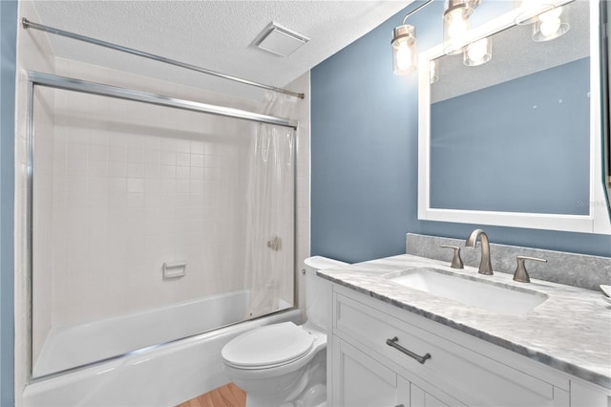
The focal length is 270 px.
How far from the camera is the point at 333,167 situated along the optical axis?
1893 millimetres

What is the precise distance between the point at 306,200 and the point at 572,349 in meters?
1.75

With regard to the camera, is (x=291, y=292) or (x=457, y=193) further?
(x=291, y=292)

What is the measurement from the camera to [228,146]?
2.57 metres

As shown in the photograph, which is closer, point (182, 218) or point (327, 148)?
point (327, 148)

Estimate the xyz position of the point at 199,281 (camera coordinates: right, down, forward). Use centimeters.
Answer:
(-97, 71, 243)

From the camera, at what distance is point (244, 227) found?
2629 millimetres

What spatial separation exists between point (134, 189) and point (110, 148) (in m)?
0.35

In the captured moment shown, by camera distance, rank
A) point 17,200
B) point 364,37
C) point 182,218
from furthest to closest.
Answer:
point 182,218, point 364,37, point 17,200

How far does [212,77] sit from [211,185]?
3.02ft

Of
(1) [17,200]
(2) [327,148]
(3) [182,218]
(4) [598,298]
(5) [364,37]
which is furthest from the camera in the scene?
(3) [182,218]

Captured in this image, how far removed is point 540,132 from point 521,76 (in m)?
0.23

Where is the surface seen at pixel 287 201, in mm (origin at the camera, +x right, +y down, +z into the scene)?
(-145, -20, 2207)

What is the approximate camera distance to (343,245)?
5.94ft

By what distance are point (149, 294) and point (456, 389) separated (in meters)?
2.28

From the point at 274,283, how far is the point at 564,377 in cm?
187

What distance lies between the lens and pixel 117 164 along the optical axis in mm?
2078

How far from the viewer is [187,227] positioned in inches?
93.8

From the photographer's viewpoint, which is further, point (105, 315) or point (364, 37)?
point (105, 315)

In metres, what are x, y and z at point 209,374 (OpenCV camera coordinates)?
(-0.61, 1.08, 1.69)

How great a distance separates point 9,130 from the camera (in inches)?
41.3

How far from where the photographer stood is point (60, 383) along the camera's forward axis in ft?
4.24

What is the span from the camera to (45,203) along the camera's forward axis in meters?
1.66
